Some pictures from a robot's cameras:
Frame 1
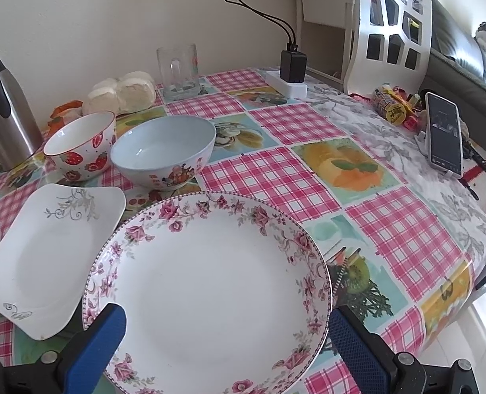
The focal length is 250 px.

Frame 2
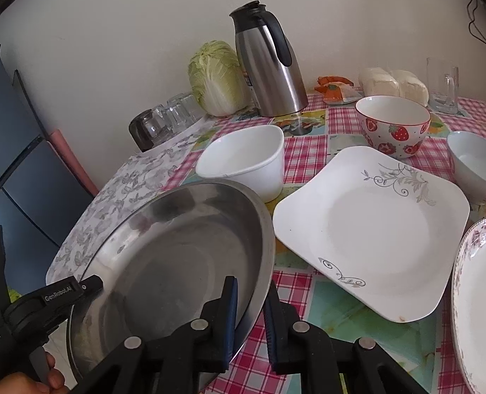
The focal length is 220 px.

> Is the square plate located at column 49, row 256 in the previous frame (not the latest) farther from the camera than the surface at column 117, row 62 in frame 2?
no
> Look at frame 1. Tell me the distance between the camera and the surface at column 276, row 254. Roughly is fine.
approx. 19 cm
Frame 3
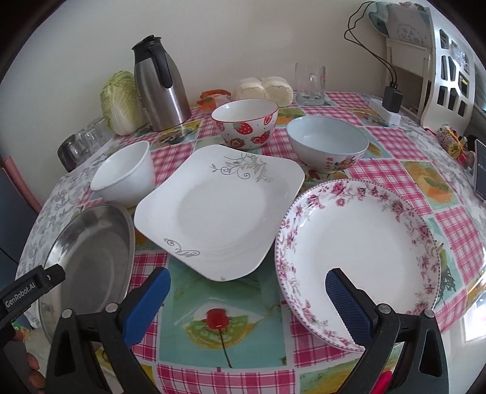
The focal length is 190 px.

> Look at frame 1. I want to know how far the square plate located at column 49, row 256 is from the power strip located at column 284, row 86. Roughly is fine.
approx. 49 cm
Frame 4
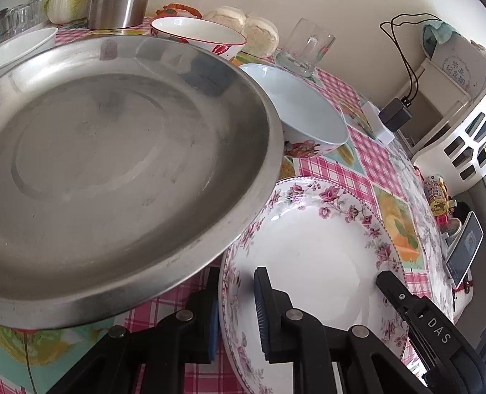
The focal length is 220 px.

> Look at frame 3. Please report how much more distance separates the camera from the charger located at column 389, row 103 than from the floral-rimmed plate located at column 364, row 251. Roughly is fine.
approx. 15 cm
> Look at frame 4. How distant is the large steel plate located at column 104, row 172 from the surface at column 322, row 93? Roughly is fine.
approx. 40 cm
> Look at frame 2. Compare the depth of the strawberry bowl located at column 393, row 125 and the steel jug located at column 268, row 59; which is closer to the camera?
the strawberry bowl
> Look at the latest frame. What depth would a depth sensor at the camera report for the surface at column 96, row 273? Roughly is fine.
approx. 7 cm
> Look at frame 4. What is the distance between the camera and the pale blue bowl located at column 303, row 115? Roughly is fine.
approx. 21 cm
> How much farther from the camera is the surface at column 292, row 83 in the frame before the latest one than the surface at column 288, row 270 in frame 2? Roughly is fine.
33 cm
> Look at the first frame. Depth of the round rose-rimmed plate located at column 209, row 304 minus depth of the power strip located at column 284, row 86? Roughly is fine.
approx. -30 cm
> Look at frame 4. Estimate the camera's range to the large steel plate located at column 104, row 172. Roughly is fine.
approx. 10 cm
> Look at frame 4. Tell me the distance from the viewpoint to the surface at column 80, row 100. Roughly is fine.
approx. 12 cm
